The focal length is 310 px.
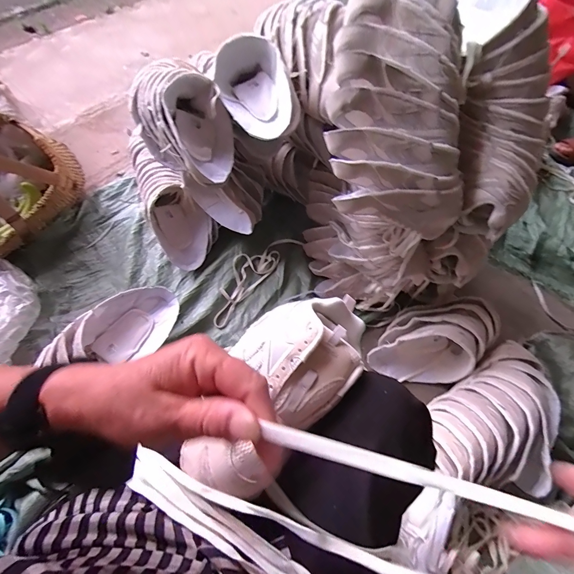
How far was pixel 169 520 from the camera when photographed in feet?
0.95

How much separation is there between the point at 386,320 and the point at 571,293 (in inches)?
22.91

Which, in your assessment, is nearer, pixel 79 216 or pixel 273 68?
pixel 273 68

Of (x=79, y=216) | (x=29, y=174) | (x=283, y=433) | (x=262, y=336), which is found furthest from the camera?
(x=79, y=216)

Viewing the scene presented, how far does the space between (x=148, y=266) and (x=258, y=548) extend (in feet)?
2.43

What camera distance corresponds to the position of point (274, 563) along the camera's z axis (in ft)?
0.94

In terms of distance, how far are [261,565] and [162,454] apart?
0.14 metres

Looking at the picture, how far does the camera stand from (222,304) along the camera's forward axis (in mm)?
826

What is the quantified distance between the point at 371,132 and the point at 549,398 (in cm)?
66.7

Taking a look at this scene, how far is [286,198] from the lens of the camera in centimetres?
96.8

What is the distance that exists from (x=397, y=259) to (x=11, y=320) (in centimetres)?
85.2

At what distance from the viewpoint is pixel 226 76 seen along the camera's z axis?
669 mm

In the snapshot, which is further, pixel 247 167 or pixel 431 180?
pixel 247 167

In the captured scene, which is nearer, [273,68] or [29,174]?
[273,68]

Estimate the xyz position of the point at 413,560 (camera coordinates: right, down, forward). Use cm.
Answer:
(23.5, 50.7, 57.5)

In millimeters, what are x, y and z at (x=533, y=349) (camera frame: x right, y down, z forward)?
(640, 163, 808)

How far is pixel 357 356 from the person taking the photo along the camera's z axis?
354 mm

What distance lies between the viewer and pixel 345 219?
70.3cm

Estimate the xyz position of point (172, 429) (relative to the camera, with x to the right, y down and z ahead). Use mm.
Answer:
(-62, 77, 169)

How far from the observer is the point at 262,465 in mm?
307

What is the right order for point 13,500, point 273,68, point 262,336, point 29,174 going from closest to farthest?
1. point 262,336
2. point 13,500
3. point 273,68
4. point 29,174

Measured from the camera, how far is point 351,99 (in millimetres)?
497

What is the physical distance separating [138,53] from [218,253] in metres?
1.29
